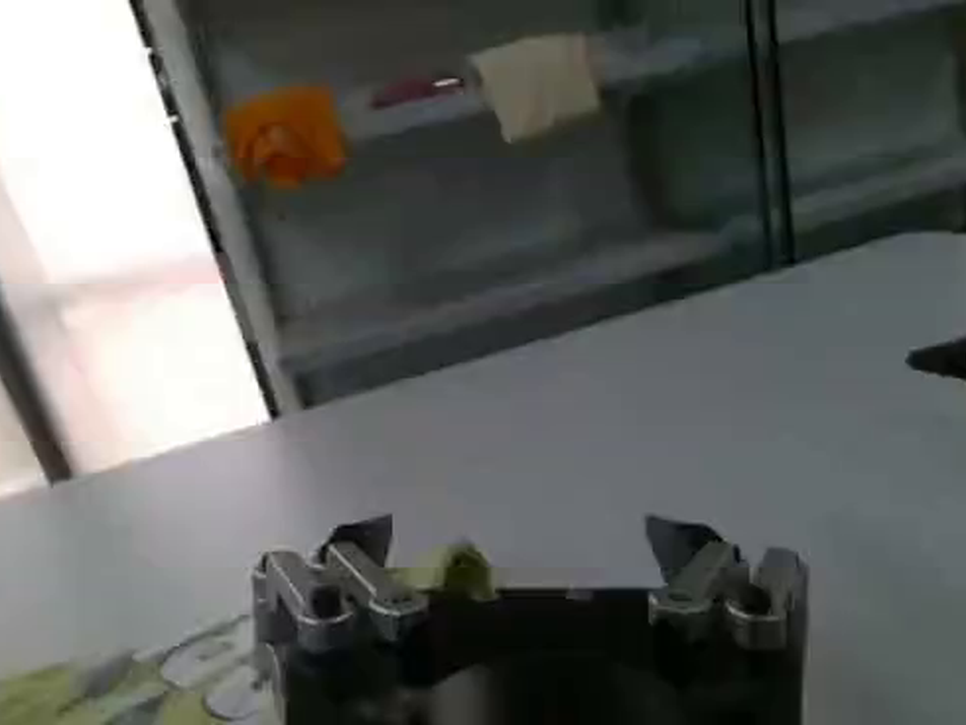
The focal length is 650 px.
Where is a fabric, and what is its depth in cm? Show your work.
Pixel: (533, 71)
Opposite edges: (486, 100), (590, 69)
Size in the image = √((590 - 486)² + (100 - 69)²) = 109 px
Actual size ≈ 19.9 cm
Depth = focal length · actual size / size in the image = 650 · 19.9 / 109 = 118.7 cm
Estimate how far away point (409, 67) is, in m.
1.448
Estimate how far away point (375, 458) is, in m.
0.499
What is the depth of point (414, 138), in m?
1.455
